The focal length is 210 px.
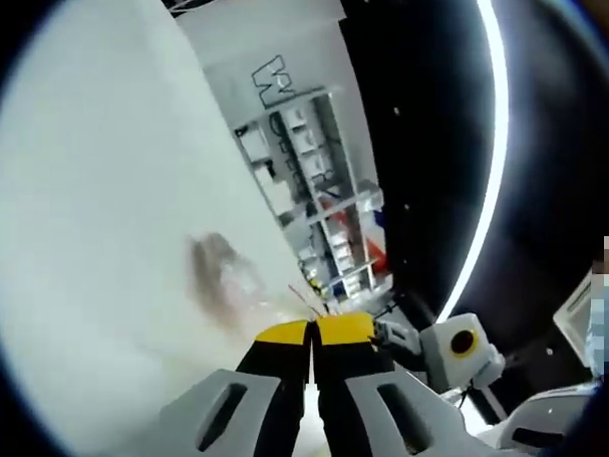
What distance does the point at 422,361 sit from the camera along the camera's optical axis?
0.502 ft

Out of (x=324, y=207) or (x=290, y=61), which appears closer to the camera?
(x=290, y=61)

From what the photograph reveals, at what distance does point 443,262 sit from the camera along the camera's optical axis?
3.287 metres

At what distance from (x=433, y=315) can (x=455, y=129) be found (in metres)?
4.402

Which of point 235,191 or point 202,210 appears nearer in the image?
point 202,210

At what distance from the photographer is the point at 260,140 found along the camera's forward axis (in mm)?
2329

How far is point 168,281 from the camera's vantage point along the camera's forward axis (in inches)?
4.09

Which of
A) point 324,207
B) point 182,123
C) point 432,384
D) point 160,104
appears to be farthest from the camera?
point 324,207

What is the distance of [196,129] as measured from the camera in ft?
1.031

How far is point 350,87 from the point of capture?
2668 mm

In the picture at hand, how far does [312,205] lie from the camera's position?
3.532 metres

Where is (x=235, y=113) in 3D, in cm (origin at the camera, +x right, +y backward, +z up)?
(-90.1, -235.7, 146.6)

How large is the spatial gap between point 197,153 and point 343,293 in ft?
16.716

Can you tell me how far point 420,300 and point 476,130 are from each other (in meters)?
4.350

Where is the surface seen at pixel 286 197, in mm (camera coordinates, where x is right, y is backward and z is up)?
(-241, -2806, 412)

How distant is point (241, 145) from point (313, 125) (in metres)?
1.151

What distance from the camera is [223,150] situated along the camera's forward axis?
1.758ft

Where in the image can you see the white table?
(96, 207)
